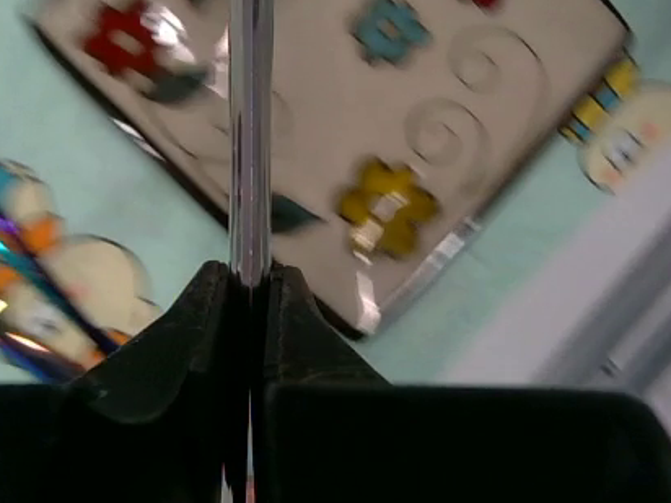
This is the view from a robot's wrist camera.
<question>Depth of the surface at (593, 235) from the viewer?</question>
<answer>34.6 centimeters</answer>
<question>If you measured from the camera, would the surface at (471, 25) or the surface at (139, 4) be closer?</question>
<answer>the surface at (139, 4)</answer>
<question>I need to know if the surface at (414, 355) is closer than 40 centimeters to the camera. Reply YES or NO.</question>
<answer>YES</answer>
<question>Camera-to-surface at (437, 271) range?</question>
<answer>32.4 centimeters</answer>
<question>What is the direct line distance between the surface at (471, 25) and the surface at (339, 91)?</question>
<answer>7.6 centimeters</answer>
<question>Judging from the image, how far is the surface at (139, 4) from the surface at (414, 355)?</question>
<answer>21.0 centimeters</answer>
